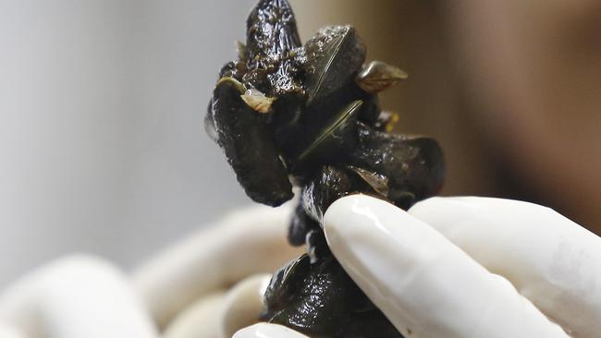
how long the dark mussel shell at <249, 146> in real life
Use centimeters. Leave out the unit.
2.7
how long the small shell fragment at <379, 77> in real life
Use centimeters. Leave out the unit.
1.0
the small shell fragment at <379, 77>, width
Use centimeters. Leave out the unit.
0.6
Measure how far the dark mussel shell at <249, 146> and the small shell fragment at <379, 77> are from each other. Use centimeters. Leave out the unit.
3.0
